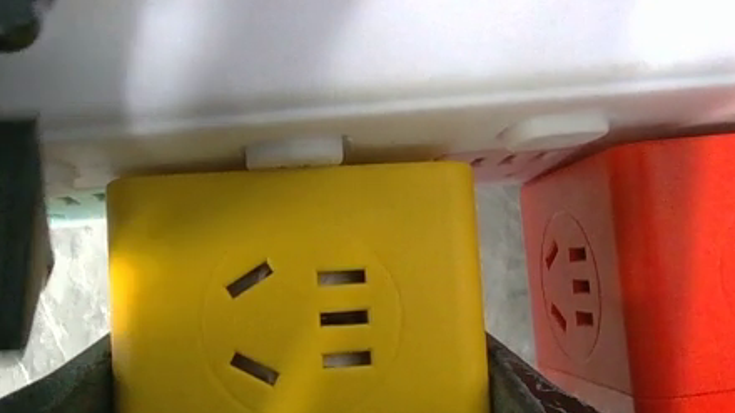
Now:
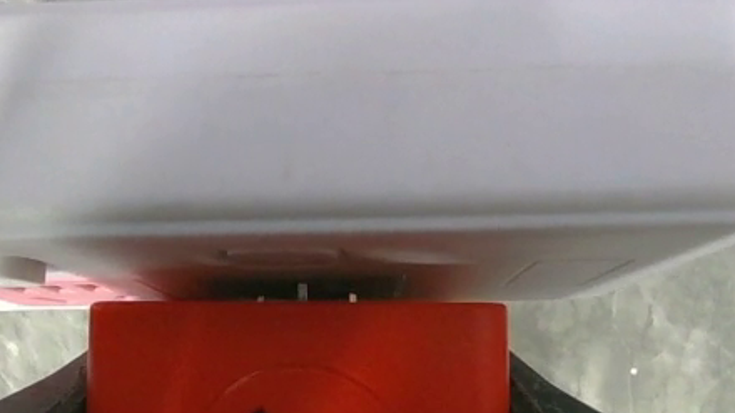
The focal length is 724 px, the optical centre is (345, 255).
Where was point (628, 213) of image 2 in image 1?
moved
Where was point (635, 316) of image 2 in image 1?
out of view
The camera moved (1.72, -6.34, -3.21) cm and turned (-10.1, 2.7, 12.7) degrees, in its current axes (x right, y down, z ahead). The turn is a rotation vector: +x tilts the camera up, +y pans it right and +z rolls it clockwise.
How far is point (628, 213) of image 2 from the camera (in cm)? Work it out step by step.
Match in image 1: it moved, so can't triangulate
Estimated depth ≈ 7.9 cm
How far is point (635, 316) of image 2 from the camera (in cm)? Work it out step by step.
Match in image 1: out of view, so can't triangulate
Estimated depth ≈ 23.7 cm
